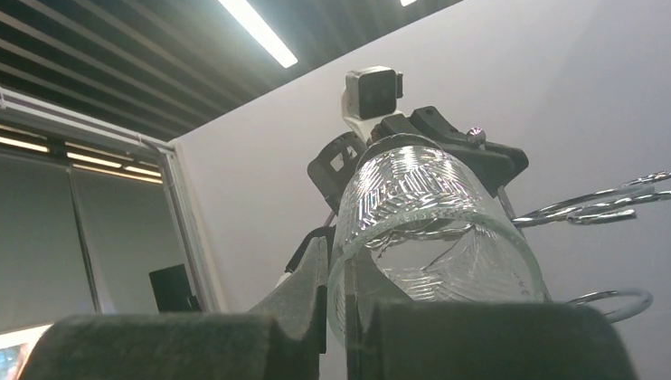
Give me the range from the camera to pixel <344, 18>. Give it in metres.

2.56 metres

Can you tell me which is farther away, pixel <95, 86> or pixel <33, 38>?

pixel <95, 86>

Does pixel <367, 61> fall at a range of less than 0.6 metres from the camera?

nope

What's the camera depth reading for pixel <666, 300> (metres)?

0.57 metres

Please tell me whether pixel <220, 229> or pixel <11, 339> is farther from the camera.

pixel <11, 339>

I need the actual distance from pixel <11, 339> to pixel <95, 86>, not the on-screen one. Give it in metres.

1.57 metres

